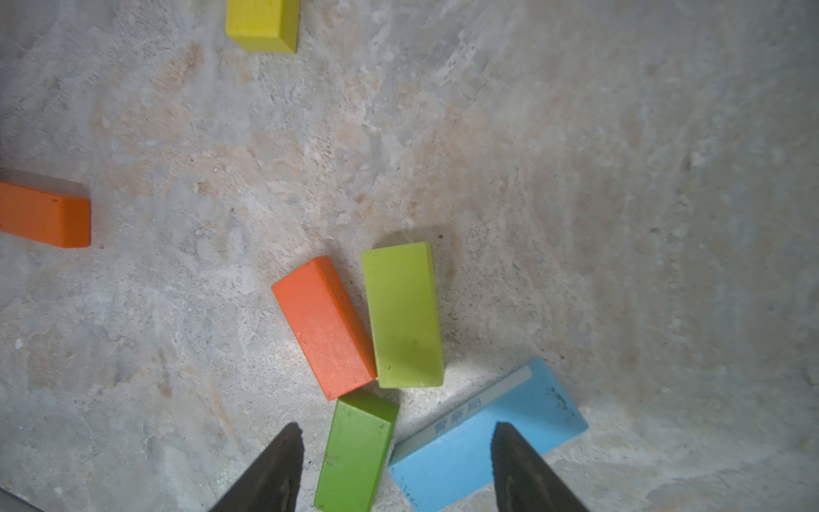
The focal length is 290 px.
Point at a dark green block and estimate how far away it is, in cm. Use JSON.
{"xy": [354, 452], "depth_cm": 14.4}
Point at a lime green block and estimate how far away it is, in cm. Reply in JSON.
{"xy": [403, 314], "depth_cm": 12.9}
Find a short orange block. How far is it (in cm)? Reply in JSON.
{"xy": [323, 328], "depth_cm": 13.9}
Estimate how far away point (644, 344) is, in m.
0.122
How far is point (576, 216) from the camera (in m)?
0.123
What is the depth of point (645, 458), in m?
0.127
